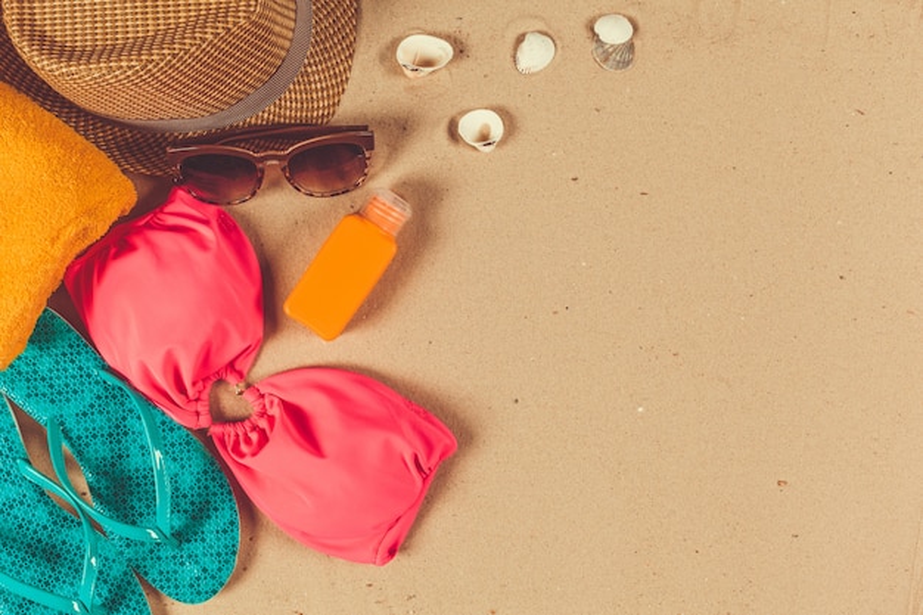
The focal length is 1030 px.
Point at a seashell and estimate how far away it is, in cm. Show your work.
Pixel: (423, 55)
Endpoints: (397, 59), (453, 50)
Span in the image = sqrt((453 - 397)^2 + (59 - 50)^2) = 57 px
Physical span: about 4.1 cm
Depth = focal length * physical span / span in the image = 1030 * 4.1 / 57 = 74.1 cm
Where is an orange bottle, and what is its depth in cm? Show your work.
Pixel: (348, 266)
Endpoints: (305, 325), (397, 195)
Span in the image = sqrt((397 - 305)^2 + (325 - 195)^2) = 159 px
Physical span: about 11.2 cm
Depth = focal length * physical span / span in the image = 1030 * 11.2 / 159 = 72.6 cm
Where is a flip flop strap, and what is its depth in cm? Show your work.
Pixel: (157, 471)
Endpoints: (99, 372), (170, 544)
Span in the image = sqrt((170 - 99)^2 + (544 - 372)^2) = 186 px
Physical span: about 13.2 cm
Depth = focal length * physical span / span in the image = 1030 * 13.2 / 186 = 73.1 cm
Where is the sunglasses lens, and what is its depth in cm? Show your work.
Pixel: (220, 177)
Endpoints: (180, 173), (258, 183)
Span in the image = sqrt((258 - 180)^2 + (183 - 173)^2) = 79 px
Physical span: about 5.4 cm
Depth = focal length * physical span / span in the image = 1030 * 5.4 / 79 = 70.4 cm
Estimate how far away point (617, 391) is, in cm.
76.1
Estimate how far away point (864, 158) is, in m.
0.763
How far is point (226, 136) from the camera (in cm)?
70.3
